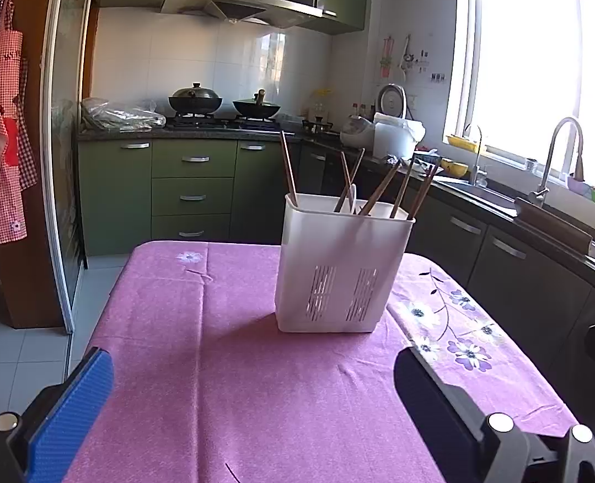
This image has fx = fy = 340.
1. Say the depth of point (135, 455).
Approximately 0.212 metres.
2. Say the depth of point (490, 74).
Approximately 1.491 metres.
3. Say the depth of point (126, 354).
Approximately 0.315 metres.
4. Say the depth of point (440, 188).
Approximately 1.135 metres.
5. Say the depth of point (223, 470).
Approximately 0.221 metres.
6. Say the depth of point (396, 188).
Approximately 1.333 metres.
